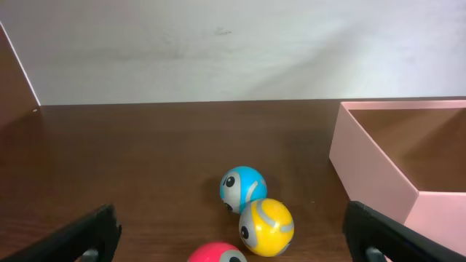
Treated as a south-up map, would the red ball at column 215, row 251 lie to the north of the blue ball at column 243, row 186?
yes
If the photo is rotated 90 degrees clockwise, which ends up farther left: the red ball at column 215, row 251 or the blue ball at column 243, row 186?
the red ball
